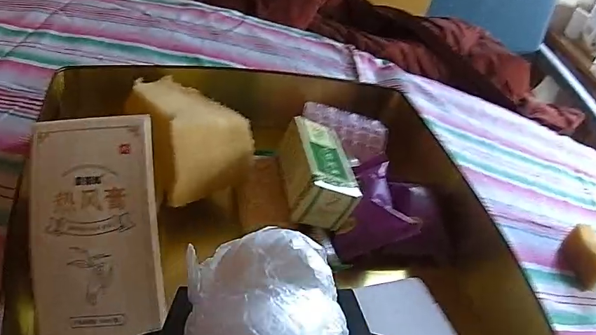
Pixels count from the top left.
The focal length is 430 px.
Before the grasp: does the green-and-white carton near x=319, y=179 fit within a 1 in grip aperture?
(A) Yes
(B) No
B
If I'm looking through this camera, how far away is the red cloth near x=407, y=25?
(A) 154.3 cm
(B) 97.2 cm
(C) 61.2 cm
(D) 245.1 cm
C
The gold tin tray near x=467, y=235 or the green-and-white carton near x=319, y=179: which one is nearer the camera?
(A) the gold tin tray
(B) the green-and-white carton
B
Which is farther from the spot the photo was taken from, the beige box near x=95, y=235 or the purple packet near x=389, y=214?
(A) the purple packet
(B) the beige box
A
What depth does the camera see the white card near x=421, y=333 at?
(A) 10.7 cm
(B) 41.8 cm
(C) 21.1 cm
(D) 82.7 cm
C
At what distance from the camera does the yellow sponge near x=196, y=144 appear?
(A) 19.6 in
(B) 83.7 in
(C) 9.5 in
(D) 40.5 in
C
